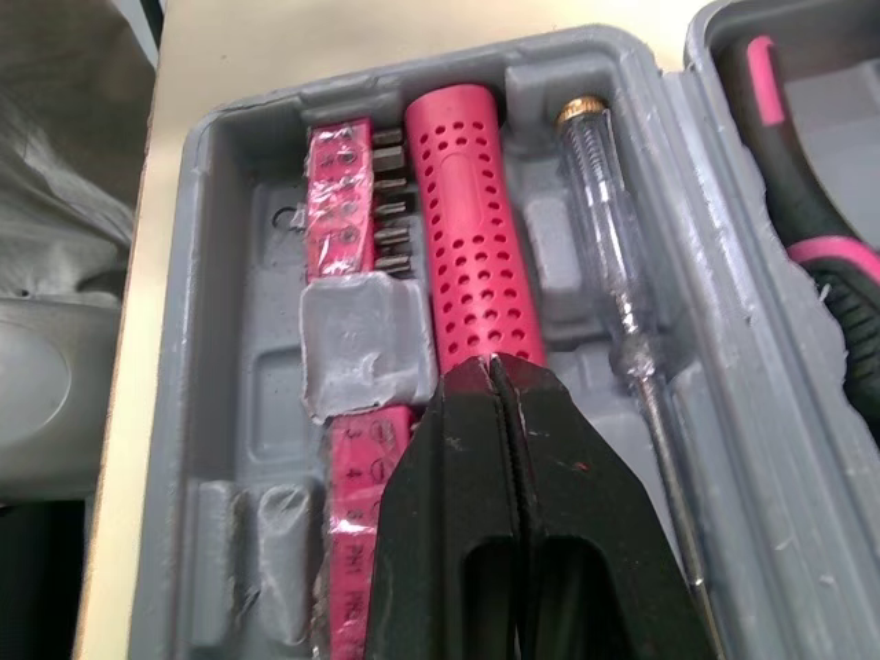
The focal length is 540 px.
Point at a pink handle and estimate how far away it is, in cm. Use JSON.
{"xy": [476, 233], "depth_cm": 11.9}
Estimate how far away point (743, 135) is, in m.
0.119
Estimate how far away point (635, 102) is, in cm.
12.3
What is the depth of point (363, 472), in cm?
10.6
